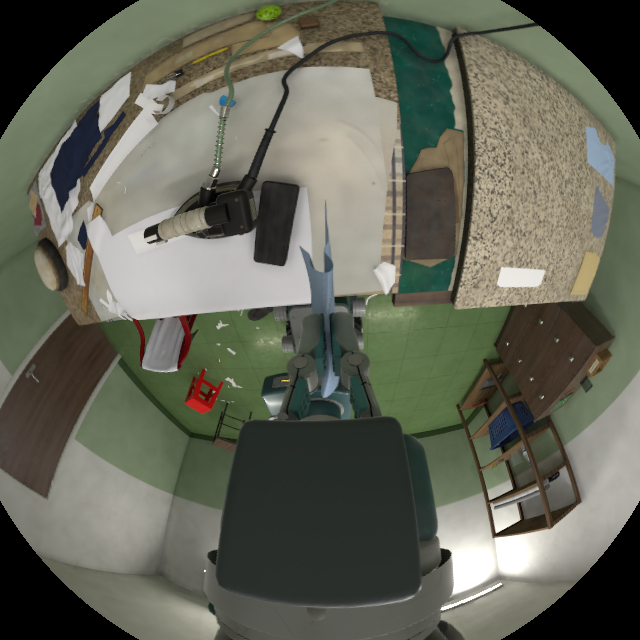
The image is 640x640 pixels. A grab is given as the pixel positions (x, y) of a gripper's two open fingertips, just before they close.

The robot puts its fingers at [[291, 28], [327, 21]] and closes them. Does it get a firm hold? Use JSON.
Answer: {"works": true}

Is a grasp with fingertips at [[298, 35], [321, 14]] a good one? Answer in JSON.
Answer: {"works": false, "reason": "blocked"}

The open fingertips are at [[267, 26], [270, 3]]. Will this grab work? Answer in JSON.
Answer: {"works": false, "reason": "blocked"}

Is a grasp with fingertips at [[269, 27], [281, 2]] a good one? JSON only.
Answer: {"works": false, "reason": "blocked"}

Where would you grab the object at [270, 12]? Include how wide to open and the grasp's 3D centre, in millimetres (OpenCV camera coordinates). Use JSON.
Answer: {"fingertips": [[252, 19], [286, 10]], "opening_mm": 65, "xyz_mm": [-94, -568, 101]}

